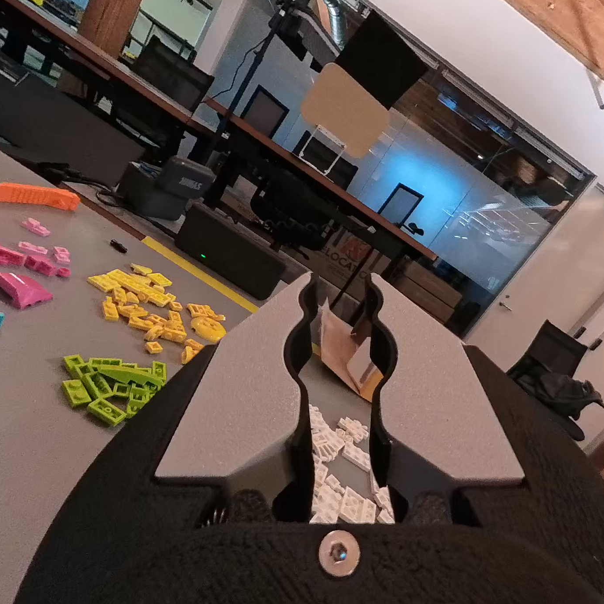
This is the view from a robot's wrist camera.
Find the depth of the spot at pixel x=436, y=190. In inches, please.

Looks like 140.4 inches.

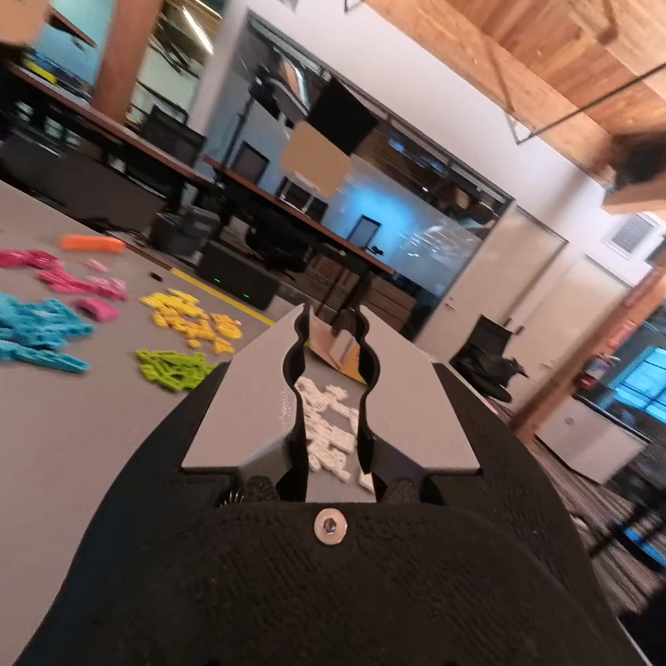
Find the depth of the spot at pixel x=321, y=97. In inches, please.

Looks like 49.6 inches.

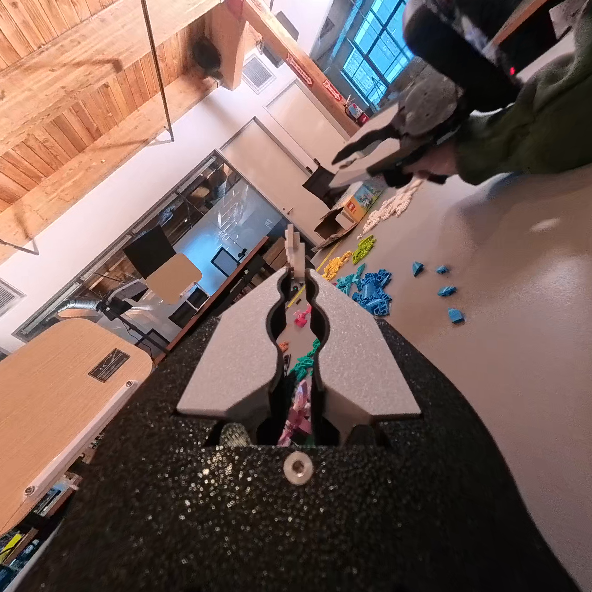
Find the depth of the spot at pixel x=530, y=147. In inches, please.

Looks like 8.6 inches.

